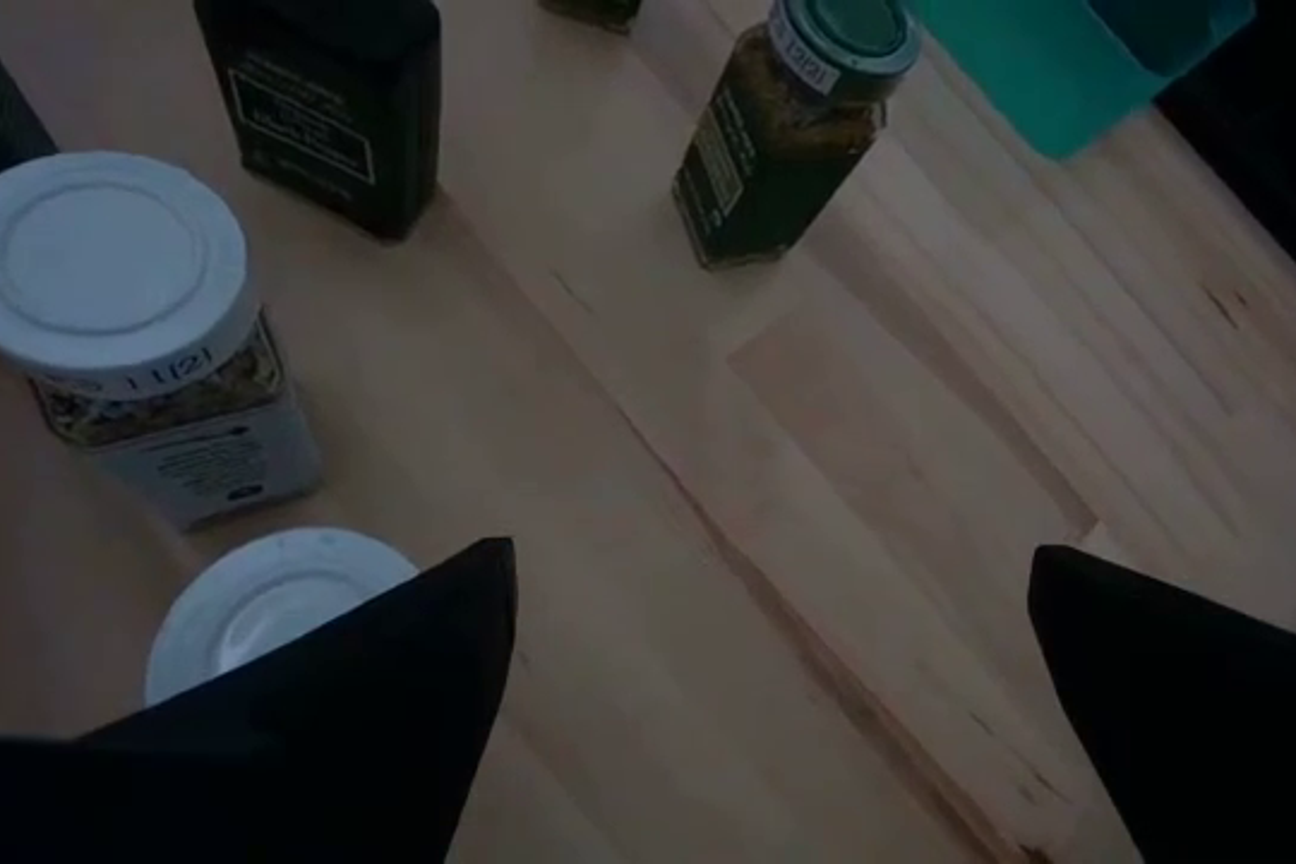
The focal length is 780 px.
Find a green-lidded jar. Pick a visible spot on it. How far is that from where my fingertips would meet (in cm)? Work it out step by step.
Where the fingertips would meet: pixel (789, 568), depth ≈ 10.9 cm
Green-lidded jar: pixel (790, 123), depth ≈ 23.9 cm
Forward = object depth − fingertip depth = 23.9 − 10.9 = 13.0 cm
Right of the fingertips ≈ 1.3 cm
Down from the fingertips ≈ -11.4 cm
Distance = √(forward² + right² + down²) = √(13.0² + 1.3² + (-11.4)²) = 17.3 cm
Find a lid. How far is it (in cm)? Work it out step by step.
Position in the image: (92, 253)
Edges: (99, 154), (99, 397)
Size in pixels = 397 − 154 = 243 px
Real size ≈ 4.5 cm
Distance from the camera = focal length × real size ÷ size in pixels = 780 × 4.5 ÷ 243 = 14.4 cm
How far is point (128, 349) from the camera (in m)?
0.133
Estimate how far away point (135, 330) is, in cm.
13.4
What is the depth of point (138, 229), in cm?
14.0
